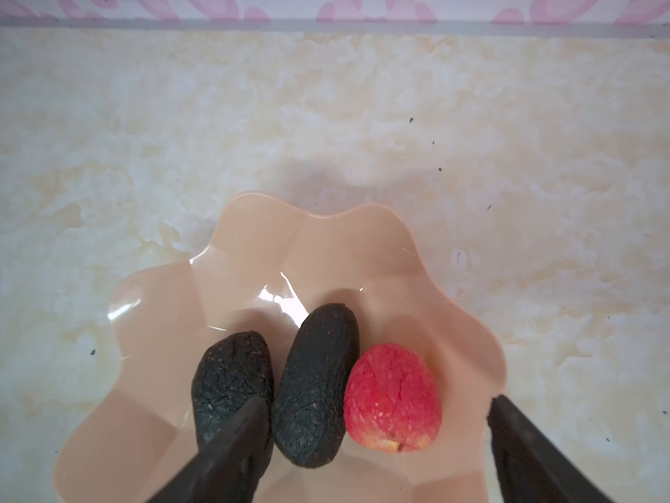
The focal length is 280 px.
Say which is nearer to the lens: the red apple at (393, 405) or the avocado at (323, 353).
The red apple.

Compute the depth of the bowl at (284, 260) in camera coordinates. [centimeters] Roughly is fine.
21 centimeters.

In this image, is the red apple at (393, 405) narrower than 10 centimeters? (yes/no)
Yes.

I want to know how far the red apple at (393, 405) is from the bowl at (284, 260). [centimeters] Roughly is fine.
12 centimeters.

